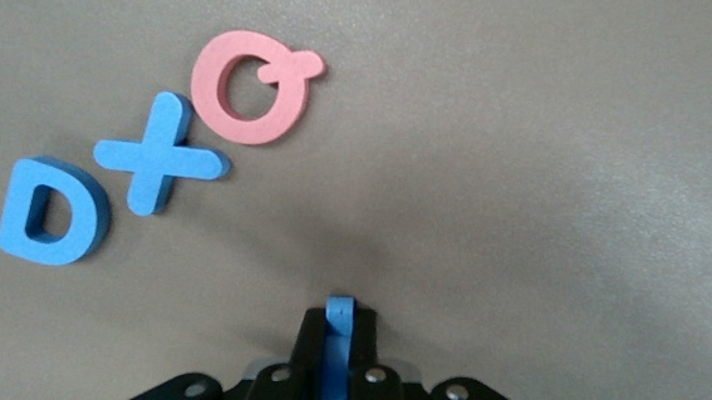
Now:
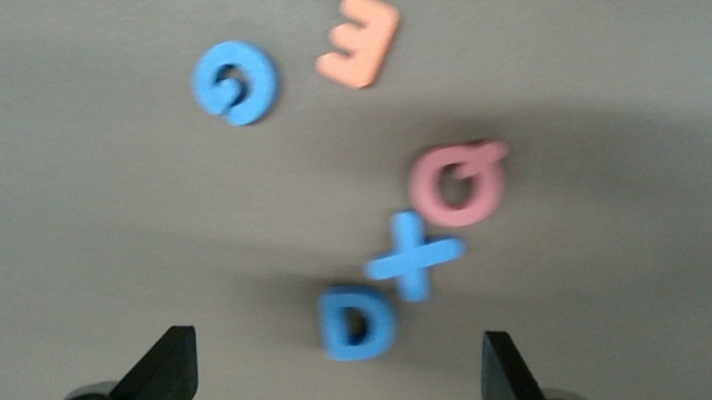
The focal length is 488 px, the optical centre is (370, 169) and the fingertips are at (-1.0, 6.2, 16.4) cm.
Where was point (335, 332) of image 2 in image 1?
[19, 214]
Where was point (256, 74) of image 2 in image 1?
out of view
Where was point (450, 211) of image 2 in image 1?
[228, 116]
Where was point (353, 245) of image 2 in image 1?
[94, 112]
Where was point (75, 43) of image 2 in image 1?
out of view
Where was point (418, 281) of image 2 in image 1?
[153, 189]
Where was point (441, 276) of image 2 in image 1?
[186, 195]
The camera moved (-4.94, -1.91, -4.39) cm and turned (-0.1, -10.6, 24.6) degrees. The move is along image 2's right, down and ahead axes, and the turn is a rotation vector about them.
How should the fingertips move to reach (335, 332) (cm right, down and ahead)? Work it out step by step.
In image 1: (19, 214)
Lens distortion: small
With the camera's turn undone = (19, 214) rotated by (0.1, 10.6, -24.6) degrees = (182, 319)
Shift in x = 182 − 335 = -153 px
Pixels from centre = 182 − 370 = -188 px
Depth = (focal length × move right − pixels from centre × move ahead) / shift = (488 × (-4.94) − (-188) × (-4.39)) / (-153) = (-2410.72 − 825.32) / (-153) = -3236.04 / (-153) = 21.2 cm
Right of the camera = (x − centre x) × depth / focal length = (335 − 370) × 21.2 / 488 = -1.5 cm
Down from the camera = (y − centre y) × depth / focal length = (332 − 169) × 21.2 / 488 = 7.1 cm
Offset = (right, down, depth) − fingertips = (-1.5, 7.1, 21.2) − (-1.0, 6.2, 16.4) = (-0.5, 0.9, 4.8) cm
Between the fingers? no
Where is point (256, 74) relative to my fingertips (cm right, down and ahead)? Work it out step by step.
In image 1: out of view, so can't triangulate
Depth ≈ 19.0 cm
Right of the camera = (x − centre x) × depth / focal length = (256 − 370) × 19.0 / 488 = -4.4 cm
Down from the camera = (y − centre y) × depth / focal length = (74 − 169) × 19.0 / 488 = -3.7 cm
Offset = (right, down, depth) − fingertips = (-4.4, -3.7, 19.0) − (-1.0, 6.2, 16.4) = (-3.4, -9.9, 2.6) cm
Between the fingers? no
